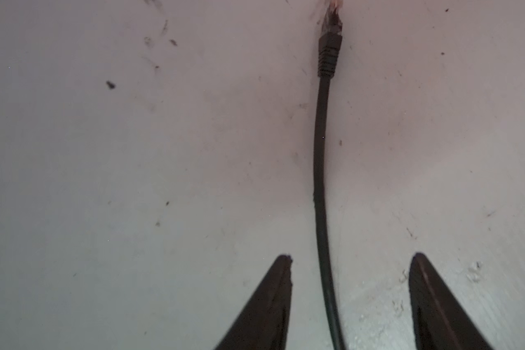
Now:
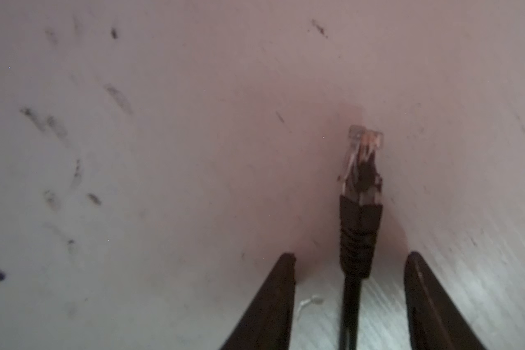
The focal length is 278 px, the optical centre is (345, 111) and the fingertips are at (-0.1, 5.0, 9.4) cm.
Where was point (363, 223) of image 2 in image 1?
[330, 42]
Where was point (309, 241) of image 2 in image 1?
[300, 70]
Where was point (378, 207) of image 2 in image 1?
[339, 36]
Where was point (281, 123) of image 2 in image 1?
[286, 2]
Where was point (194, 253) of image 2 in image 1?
[230, 76]
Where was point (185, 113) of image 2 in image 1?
out of view
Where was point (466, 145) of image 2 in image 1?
[394, 17]
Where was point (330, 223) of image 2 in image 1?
[312, 58]
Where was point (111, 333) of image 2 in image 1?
[175, 122]
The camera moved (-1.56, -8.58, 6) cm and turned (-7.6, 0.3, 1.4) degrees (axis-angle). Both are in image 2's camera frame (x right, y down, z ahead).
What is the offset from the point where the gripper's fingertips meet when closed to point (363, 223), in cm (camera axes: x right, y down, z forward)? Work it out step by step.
In image 1: (330, 42)
Lens distortion: small
With the camera's turn undone = (330, 42) rotated by (7.6, -0.3, -1.4) degrees = (326, 2)
Parallax in y = 2 - 223 = -221 px
Pixels from centre = 2 - 111 = -109 px
Depth = (focal length · move down - pixels from centre · move ahead) / parallax = (278 · (-8.58) - (-109) · 6) / (-221) = (-2385.24 - (-654)) / (-221) = -1731.24 / (-221) = 7.8 cm
Right of the camera ≈ 0.5 cm
Down from the camera ≈ 3.0 cm
From the fingertips = (right, down, depth) - fingertips = (0.5, 3.0, 7.8) - (-0.1, 5.0, 9.4) = (0.6, -2.0, -1.6) cm
Between the fingers? no
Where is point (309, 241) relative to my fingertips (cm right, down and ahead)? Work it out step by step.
In image 1: (300, 70)
Lens distortion: small
With the camera's turn undone = (300, 70) rotated by (7.6, -0.3, -1.4) degrees = (296, 32)
Parallax in y = 32 - 241 = -209 px
Pixels from centre = 32 - 111 = -79 px
Depth = (focal length · move down - pixels from centre · move ahead) / parallax = (278 · (-8.58) - (-79) · 6) / (-209) = (-2385.24 - (-474)) / (-209) = -1911.24 / (-209) = 9.1 cm
Right of the camera ≈ -1.2 cm
Down from the camera ≈ 4.0 cm
From the fingertips = (right, down, depth) - fingertips = (-1.2, 4.0, 9.1) - (-0.1, 5.0, 9.4) = (-1.1, -1.0, -0.3) cm
Between the fingers? maybe
